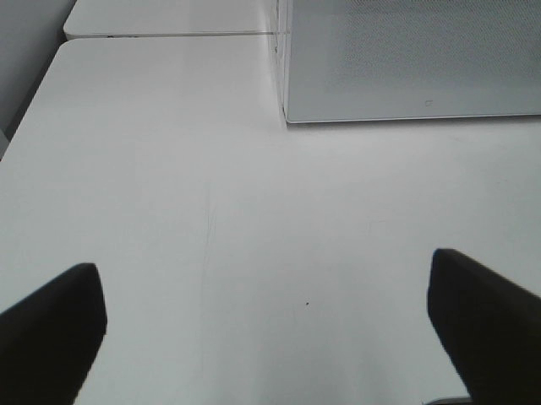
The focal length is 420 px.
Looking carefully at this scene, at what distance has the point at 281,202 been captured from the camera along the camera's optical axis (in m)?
0.463

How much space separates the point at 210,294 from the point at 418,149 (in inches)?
12.12

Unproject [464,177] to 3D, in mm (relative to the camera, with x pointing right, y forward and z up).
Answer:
(227, 487, 8)

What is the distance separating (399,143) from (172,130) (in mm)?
291

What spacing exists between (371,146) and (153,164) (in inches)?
10.58

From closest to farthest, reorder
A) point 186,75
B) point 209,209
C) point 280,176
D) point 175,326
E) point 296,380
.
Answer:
point 296,380
point 175,326
point 209,209
point 280,176
point 186,75

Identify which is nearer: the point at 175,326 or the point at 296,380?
the point at 296,380

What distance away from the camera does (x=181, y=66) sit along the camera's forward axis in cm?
63.9

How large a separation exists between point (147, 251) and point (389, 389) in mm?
252

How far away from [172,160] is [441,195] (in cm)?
31.5

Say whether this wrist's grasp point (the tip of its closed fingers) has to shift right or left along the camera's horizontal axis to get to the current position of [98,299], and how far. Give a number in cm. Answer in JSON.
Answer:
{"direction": "left", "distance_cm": 4.8}

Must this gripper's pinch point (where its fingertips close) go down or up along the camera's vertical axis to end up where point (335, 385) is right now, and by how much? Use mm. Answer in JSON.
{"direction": "down", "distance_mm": 130}

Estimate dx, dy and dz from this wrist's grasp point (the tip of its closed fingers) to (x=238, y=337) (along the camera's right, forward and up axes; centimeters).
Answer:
(-2.6, 24.2, -10.2)

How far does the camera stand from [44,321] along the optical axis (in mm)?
91

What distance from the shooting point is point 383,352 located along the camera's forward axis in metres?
0.355

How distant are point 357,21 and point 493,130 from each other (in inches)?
9.63

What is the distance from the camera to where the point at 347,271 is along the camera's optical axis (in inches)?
16.00

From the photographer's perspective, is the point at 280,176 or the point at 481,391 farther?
the point at 280,176

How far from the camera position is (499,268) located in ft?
1.340

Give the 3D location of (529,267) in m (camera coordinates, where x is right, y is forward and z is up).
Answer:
(0.254, 0.410, -0.081)

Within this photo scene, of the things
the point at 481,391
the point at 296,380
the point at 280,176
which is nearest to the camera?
the point at 481,391

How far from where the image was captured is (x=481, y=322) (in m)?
0.097

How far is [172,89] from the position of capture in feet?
1.969

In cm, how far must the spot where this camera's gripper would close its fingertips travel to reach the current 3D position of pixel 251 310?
27.2

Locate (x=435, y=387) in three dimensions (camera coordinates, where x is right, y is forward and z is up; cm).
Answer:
(13.3, 33.7, -16.3)

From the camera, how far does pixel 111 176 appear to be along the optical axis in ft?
1.599
